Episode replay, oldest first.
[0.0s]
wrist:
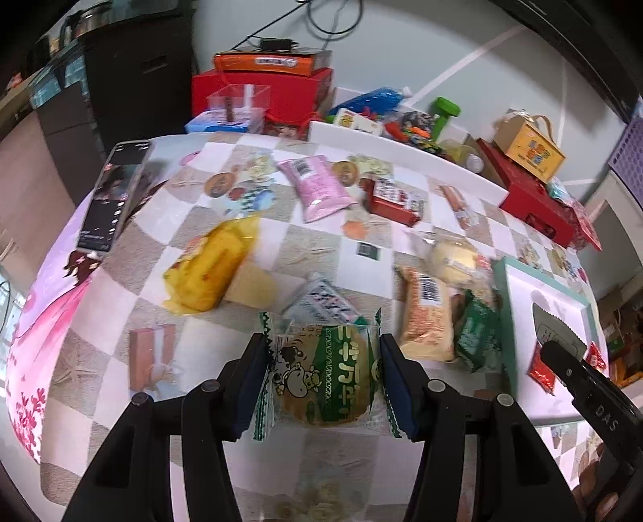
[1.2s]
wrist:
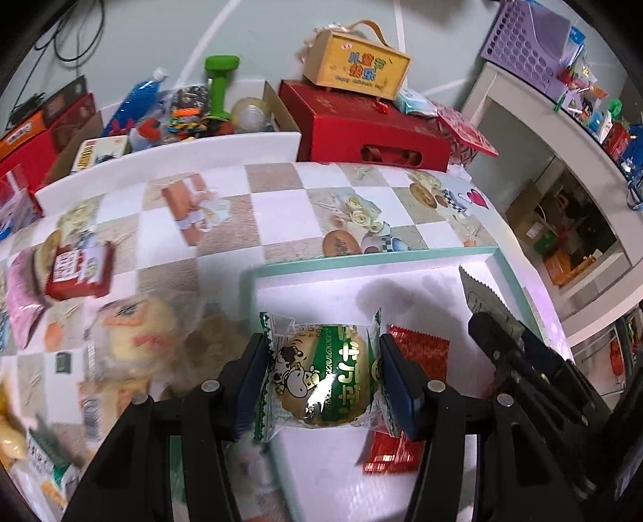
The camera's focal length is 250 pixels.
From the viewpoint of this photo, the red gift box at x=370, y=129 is 35.7 centimetres away.
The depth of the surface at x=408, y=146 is 40.4 centimetres.
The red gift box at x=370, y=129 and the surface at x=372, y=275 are 28.4 centimetres apart.
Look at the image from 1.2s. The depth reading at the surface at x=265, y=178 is 25.9 centimetres.
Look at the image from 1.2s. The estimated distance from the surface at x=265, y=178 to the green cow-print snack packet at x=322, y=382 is 23.4 centimetres.
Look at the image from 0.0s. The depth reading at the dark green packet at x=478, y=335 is 20.3 centimetres.
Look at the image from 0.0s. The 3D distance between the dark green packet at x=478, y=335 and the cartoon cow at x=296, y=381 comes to 19.9 centimetres.
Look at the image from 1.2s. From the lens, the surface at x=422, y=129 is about 41.0 centimetres away.
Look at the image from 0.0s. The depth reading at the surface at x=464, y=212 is 33.8 centimetres.
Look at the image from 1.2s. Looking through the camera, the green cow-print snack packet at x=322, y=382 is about 9.2 centimetres away.
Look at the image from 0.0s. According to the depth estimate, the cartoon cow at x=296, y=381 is 9.4 centimetres from the camera.
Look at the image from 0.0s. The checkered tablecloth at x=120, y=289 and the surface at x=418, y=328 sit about 27.9 centimetres from each other.
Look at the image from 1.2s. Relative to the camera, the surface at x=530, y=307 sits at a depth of 21.0 centimetres.
